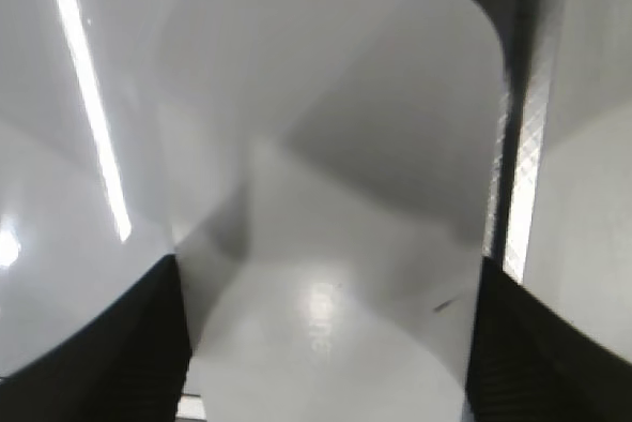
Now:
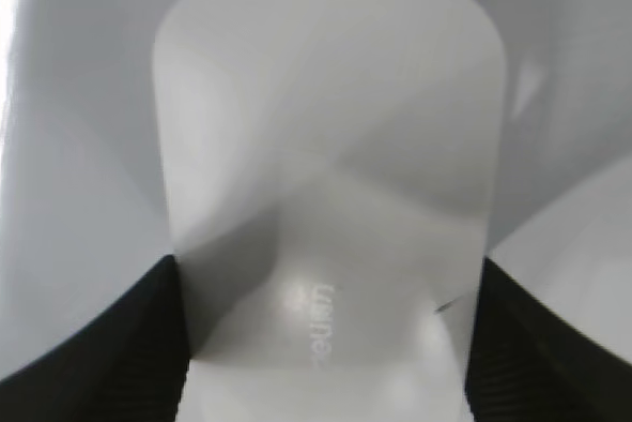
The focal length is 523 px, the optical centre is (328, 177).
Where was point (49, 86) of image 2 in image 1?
out of view
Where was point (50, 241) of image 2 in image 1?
out of view
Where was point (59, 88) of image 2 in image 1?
out of view
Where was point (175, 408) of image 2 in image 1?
on the gripper
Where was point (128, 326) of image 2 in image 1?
on the gripper
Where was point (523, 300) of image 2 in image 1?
on the gripper
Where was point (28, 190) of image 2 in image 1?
out of view
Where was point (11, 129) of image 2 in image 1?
out of view
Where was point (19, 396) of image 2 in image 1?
on the gripper
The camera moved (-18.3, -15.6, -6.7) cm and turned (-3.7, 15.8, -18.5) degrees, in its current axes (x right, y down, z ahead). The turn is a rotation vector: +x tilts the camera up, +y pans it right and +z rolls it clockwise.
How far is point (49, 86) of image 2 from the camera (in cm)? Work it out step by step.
In image 1: out of view, so can't triangulate
Depth by eye: about 11.7 cm
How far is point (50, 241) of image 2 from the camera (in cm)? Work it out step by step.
In image 1: out of view, so can't triangulate
Depth by eye: about 13.7 cm
